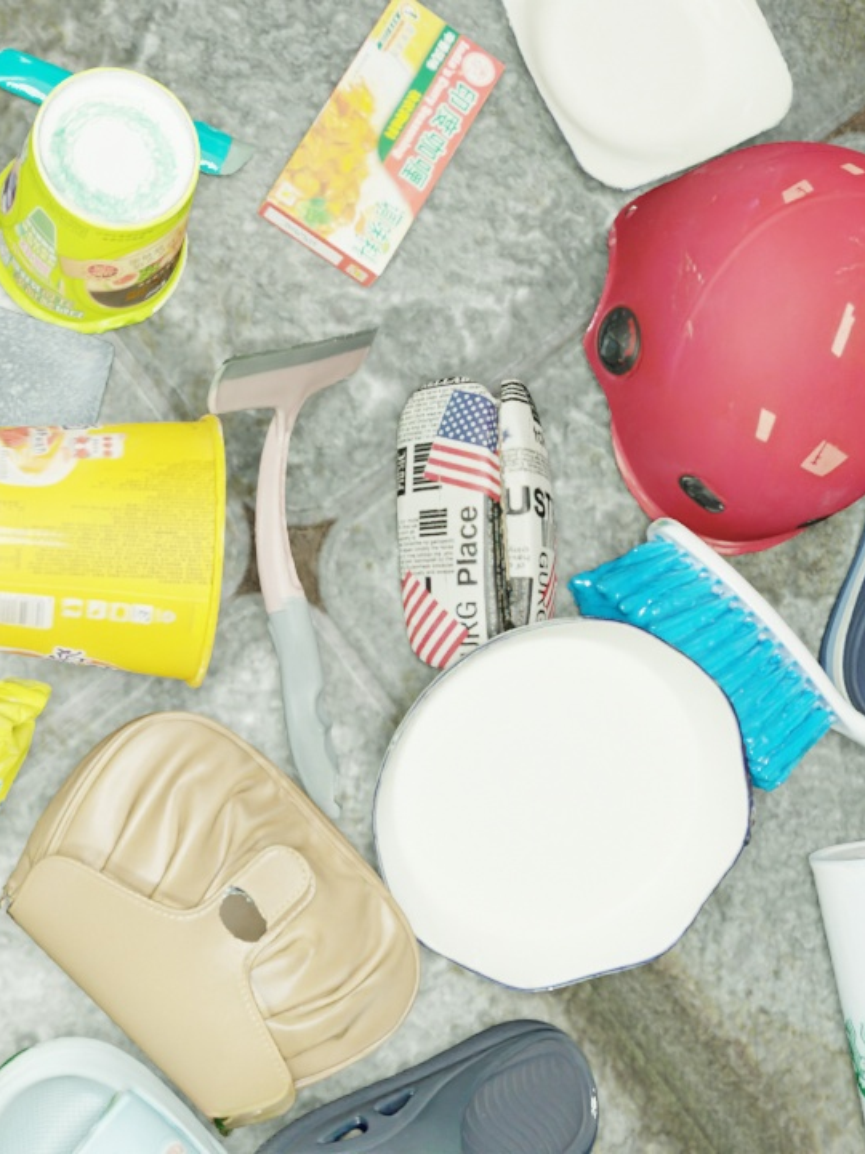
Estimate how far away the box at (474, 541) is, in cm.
82.3
